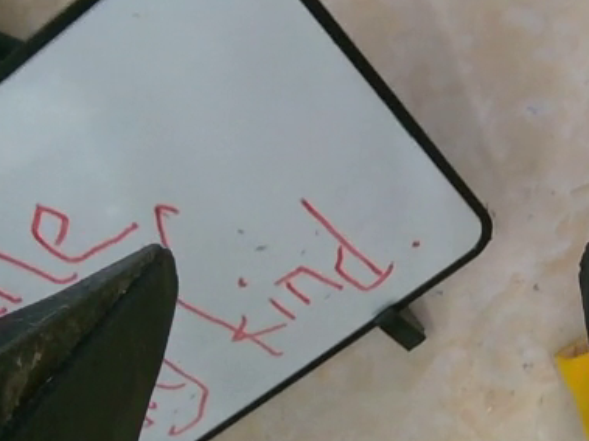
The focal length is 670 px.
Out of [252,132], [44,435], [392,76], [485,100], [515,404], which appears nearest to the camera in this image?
[44,435]

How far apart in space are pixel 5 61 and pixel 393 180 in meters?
0.161

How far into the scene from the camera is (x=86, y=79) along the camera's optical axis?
25.9 cm

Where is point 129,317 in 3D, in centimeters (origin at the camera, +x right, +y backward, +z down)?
(-2.9, -12.7, 1.7)

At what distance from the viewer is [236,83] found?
0.266m

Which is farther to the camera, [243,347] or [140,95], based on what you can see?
[243,347]

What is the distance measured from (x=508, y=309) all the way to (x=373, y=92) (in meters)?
0.153

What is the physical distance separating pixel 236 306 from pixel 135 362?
8.04 inches

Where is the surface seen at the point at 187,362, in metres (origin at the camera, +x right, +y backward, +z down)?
(-0.051, -0.352, 0.070)

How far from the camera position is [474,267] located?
366 mm

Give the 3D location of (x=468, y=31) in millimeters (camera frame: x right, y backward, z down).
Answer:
(105, -389, -114)

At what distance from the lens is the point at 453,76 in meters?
0.388

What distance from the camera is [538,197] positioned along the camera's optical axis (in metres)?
0.357

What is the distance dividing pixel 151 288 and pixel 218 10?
14.2 centimetres

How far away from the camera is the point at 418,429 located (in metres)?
0.365

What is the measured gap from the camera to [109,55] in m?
0.254

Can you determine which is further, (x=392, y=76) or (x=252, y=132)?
(x=392, y=76)

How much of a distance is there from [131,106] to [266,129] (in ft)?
0.173

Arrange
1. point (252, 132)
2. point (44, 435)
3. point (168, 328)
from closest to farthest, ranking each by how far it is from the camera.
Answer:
1. point (44, 435)
2. point (168, 328)
3. point (252, 132)

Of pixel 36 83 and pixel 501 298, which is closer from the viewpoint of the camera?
pixel 36 83

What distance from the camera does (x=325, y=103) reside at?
0.904 feet

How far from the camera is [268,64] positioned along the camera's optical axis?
26.3 centimetres

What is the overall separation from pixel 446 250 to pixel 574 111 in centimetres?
11.3
